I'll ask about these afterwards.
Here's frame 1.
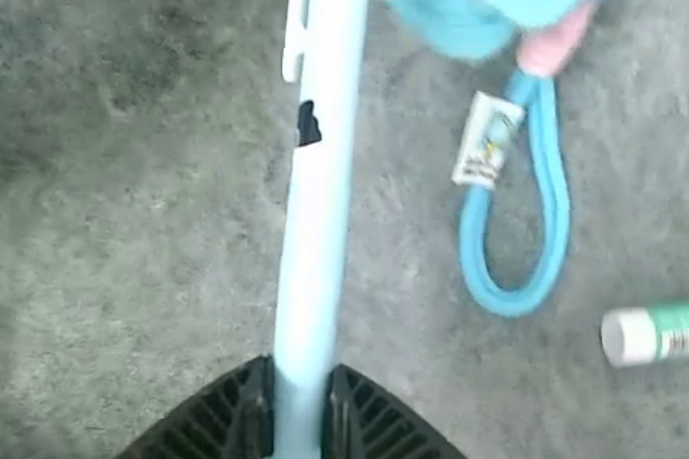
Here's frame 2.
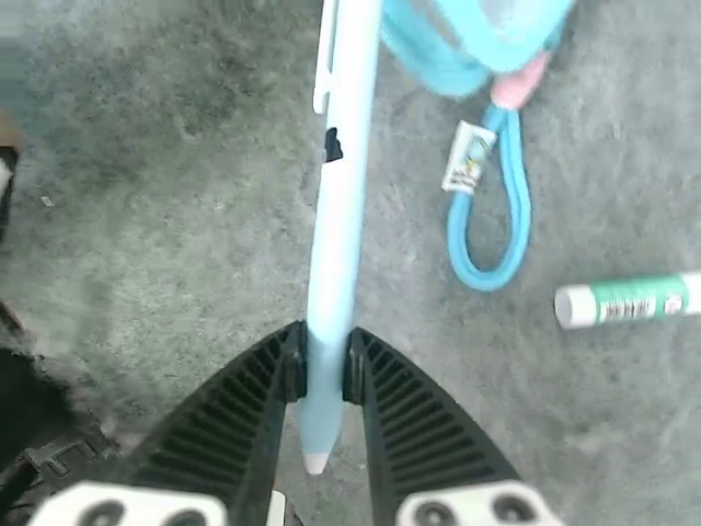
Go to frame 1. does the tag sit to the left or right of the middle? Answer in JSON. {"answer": "right"}
